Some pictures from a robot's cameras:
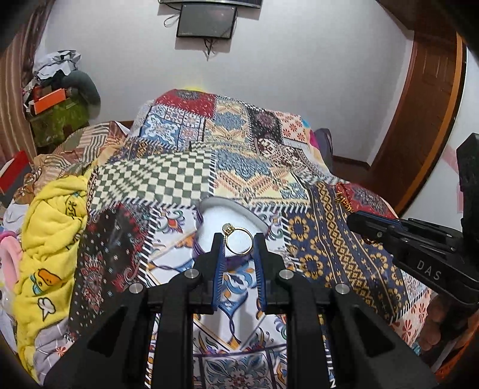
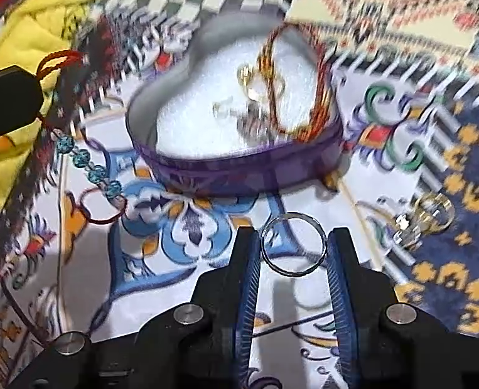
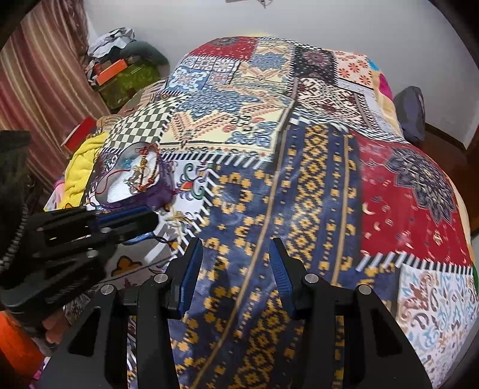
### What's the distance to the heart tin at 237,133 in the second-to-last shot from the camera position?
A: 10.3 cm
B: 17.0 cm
B

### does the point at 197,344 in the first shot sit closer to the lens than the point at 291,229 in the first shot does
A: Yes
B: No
A

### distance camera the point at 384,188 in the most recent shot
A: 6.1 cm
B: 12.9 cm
B

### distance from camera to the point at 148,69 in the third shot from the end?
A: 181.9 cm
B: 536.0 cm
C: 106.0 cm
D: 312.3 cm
C

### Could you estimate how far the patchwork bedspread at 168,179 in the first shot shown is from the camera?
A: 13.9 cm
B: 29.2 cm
B

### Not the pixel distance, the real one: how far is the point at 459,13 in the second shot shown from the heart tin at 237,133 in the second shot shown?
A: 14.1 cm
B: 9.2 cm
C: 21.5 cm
A

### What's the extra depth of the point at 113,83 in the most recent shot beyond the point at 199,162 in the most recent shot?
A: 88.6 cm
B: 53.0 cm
A

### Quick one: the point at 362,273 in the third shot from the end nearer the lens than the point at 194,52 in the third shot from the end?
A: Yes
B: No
A

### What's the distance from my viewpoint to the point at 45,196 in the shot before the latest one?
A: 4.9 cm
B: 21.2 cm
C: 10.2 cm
B

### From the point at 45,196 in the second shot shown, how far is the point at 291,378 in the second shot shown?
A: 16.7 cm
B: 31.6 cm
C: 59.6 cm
A

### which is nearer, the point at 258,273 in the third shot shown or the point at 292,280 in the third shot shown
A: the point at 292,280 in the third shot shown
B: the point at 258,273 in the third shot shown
A

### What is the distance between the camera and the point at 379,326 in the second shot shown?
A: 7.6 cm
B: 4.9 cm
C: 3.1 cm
A

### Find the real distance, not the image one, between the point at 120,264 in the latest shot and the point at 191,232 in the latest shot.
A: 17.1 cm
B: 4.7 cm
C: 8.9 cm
C

